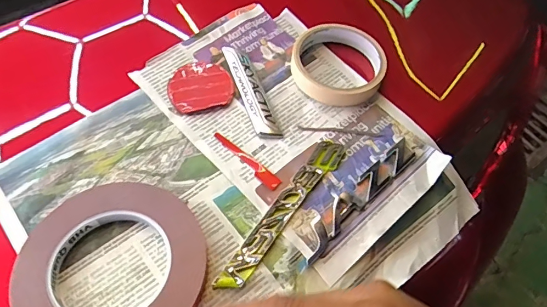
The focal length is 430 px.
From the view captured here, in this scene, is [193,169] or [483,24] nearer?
[193,169]

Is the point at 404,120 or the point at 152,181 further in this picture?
the point at 404,120

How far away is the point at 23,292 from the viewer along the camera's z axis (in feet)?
0.934

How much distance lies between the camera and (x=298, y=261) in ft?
1.024

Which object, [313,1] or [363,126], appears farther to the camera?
[313,1]

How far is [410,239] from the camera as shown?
1.107 ft

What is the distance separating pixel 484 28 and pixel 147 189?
88.1 cm

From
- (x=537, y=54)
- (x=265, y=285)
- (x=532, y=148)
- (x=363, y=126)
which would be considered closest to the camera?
(x=265, y=285)

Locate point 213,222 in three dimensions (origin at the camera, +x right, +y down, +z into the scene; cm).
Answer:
(-4.6, 5.2, 32.6)

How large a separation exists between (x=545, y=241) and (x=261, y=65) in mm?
1544

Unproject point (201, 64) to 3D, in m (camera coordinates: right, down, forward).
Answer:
(-0.067, -0.083, 0.405)

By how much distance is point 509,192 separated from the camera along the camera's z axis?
0.815m

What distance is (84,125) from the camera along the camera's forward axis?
36.9 centimetres

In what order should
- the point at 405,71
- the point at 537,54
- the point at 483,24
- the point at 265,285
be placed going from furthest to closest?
1. the point at 405,71
2. the point at 483,24
3. the point at 537,54
4. the point at 265,285

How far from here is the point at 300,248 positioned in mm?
316

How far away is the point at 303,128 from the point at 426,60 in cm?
116.3

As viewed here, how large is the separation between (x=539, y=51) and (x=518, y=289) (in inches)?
41.70

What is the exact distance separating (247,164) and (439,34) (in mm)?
1048

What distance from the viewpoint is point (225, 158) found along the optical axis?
0.357 metres

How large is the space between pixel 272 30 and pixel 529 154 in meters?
1.724

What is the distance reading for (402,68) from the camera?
5.151 ft

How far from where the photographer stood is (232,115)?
381 mm

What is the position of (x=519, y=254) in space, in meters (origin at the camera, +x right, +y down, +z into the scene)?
(0.885, 0.361, 1.487)
